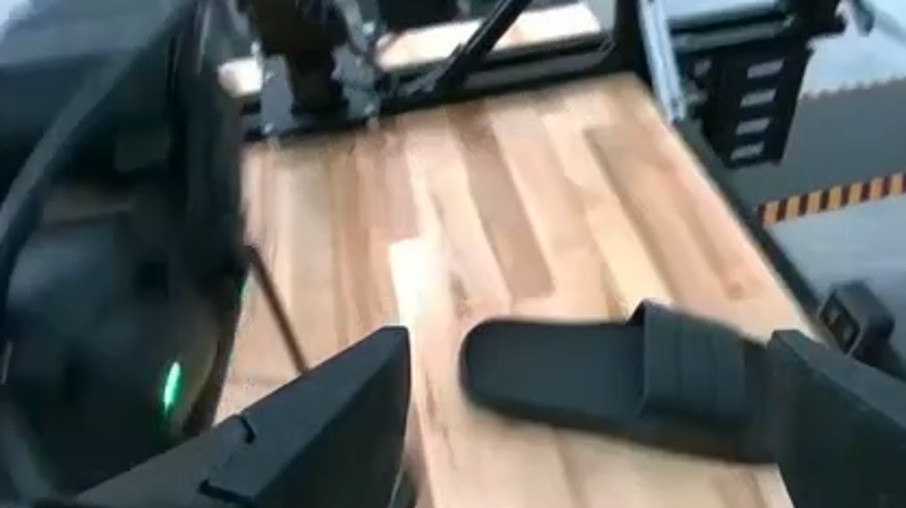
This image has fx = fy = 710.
<question>Scanning this image left to right, as in English, would you reach the black slide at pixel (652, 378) before or after the centre?</question>
<answer>After.</answer>
<question>After a horizontal flip (left swapped with right), which half of the image would the black slide be in, left or right?</question>
<answer>Left.</answer>
